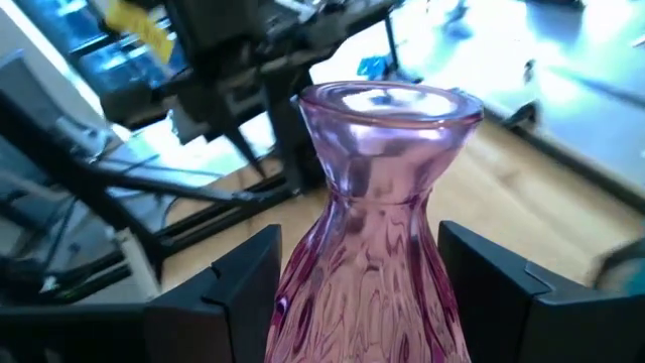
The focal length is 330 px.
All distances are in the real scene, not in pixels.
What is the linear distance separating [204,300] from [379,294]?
0.150 ft

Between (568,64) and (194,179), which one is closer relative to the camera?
(194,179)

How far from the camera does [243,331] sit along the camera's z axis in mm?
64

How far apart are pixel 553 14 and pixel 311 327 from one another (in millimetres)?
3361

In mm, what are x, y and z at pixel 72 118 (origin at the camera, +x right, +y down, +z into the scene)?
(-1626, -395, 2040)

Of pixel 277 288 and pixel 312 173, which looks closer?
pixel 277 288

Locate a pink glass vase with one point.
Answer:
[372,222]

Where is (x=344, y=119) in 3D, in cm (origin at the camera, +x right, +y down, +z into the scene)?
(0.3, -1.4, 7.6)

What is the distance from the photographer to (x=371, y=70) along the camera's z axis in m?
2.67

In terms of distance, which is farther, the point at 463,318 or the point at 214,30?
the point at 214,30

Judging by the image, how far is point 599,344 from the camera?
4.6 centimetres

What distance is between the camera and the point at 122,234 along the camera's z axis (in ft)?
1.96

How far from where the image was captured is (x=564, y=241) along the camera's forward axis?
0.45 m

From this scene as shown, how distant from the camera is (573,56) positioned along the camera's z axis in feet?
6.98

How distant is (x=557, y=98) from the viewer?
1.90 metres

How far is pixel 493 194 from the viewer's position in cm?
53.8

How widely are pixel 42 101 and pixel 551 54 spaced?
10.650 feet

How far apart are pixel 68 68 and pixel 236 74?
3501 millimetres
